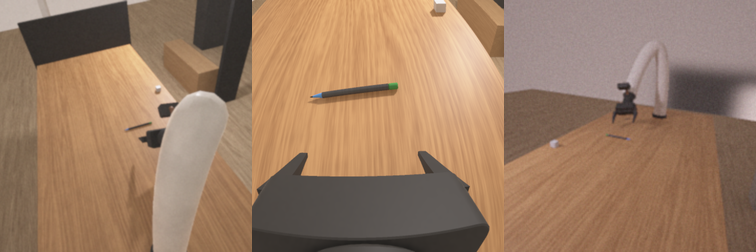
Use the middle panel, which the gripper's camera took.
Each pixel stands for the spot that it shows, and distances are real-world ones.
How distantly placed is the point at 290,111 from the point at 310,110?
0.108 ft

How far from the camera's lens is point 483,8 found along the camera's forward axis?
1176 millimetres

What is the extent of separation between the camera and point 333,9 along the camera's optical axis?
0.392 metres

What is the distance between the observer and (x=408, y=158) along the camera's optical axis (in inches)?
7.60

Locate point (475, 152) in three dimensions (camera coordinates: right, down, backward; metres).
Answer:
(0.102, 0.027, -0.185)

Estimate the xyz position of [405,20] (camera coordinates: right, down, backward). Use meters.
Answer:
(0.054, -0.194, -0.323)

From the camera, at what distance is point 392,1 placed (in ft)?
1.229

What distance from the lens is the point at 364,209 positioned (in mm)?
66

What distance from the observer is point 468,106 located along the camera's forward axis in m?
0.214

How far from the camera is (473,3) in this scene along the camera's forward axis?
1293mm

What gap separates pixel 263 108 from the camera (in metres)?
0.258

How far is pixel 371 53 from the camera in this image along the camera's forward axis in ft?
0.928

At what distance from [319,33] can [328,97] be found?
179 mm

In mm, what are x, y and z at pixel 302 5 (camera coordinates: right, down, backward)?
(-207, -345, -451)

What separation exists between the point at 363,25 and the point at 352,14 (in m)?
0.066

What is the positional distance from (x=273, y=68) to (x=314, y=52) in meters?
0.082
